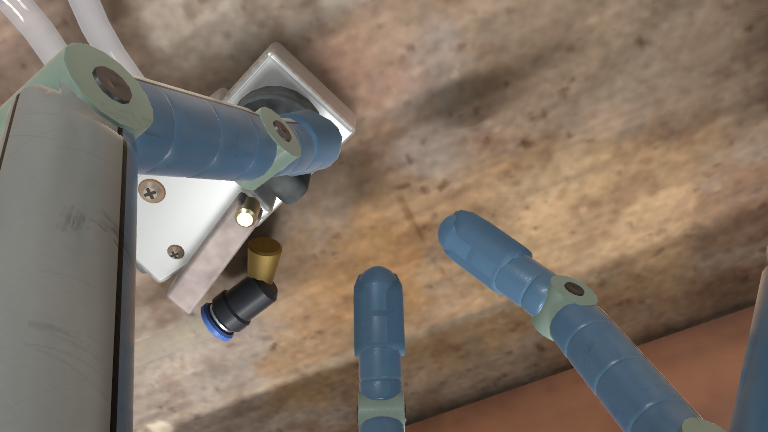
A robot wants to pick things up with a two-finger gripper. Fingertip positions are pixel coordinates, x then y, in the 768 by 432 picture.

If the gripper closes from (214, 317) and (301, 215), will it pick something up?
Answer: Yes

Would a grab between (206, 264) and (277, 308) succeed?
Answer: Yes

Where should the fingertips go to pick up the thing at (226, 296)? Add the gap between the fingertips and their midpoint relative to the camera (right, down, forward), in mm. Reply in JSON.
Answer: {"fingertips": [[209, 241], [303, 296]], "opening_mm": 40, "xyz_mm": [-46, 20, 223]}

